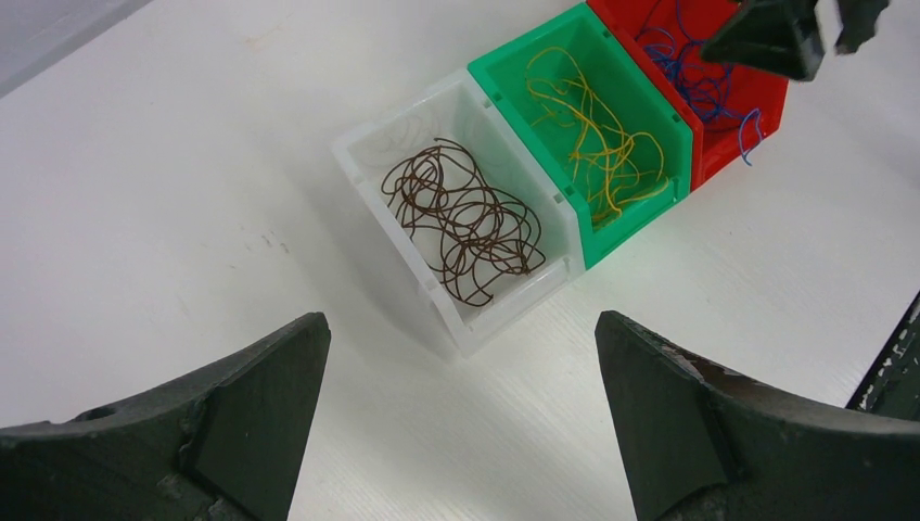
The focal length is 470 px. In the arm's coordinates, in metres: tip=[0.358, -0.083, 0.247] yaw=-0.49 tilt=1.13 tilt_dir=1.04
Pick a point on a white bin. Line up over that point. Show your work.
White bin: at (451, 113)
Where the gripper would land: (441, 357)
Offset right in the image ~ 0.007 m
Offset up in the image ~ 0.193 m
Image right, in the arm's axes = (cos(yaw), sin(yaw)) = (cos(-0.49), sin(-0.49)) = (0.882, -0.471)
Image up, in the arm's axes = (-sin(yaw), cos(yaw)) = (0.471, 0.882)
Move = offset right * image right + offset up * image up = 0.007 * (0.882, -0.471) + 0.193 * (0.471, 0.882) = (0.097, 0.167) m
Goal = tip + move = (0.358, -0.083) + (0.097, 0.167) = (0.455, 0.084) m
Distance to move = sqrt(0.097**2 + 0.167**2) = 0.193 m
Lined up before the move (within 0.02 m)? 0.193 >= 0.02, so no
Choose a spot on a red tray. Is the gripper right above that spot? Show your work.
Red tray: at (758, 87)
Where the gripper would land: (441, 357)
Offset right in the image ~ 0.281 m
Offset up in the image ~ 0.232 m
Image right, in the arm's axes = (cos(yaw), sin(yaw)) = (cos(-0.49), sin(-0.49)) = (0.882, -0.471)
Image up, in the arm's axes = (-sin(yaw), cos(yaw)) = (0.471, 0.882)
Move = offset right * image right + offset up * image up = 0.281 * (0.882, -0.471) + 0.232 * (0.471, 0.882) = (0.357, 0.072) m
Goal = tip + move = (0.358, -0.083) + (0.357, 0.072) = (0.715, -0.011) m
Distance to move = sqrt(0.357**2 + 0.072**2) = 0.364 m
Lined up (within 0.02 m)? 0.364 >= 0.02, so no
